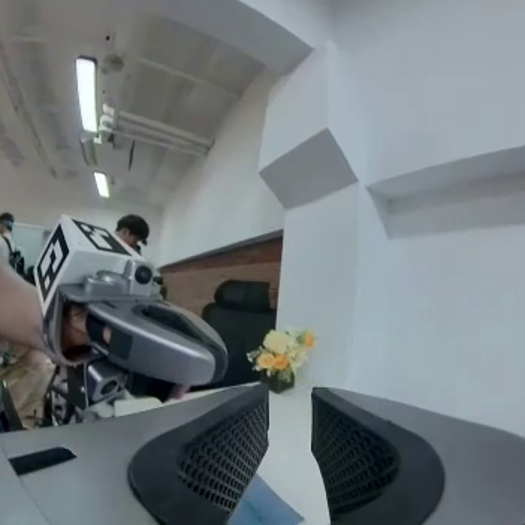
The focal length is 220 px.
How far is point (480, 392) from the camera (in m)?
0.487
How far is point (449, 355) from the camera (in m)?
0.580
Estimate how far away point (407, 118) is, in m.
0.595
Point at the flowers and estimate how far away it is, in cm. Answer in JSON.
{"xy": [281, 353], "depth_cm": 58.3}
